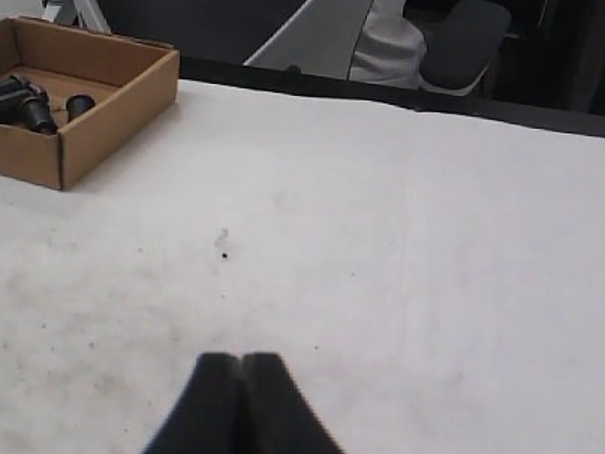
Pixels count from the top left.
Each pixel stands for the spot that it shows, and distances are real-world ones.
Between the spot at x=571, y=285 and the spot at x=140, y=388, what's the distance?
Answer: Approximately 23.8 cm.
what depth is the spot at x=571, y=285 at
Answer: The spot at x=571, y=285 sits about 41.3 cm away.
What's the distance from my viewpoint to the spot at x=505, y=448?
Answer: Around 31.6 cm.
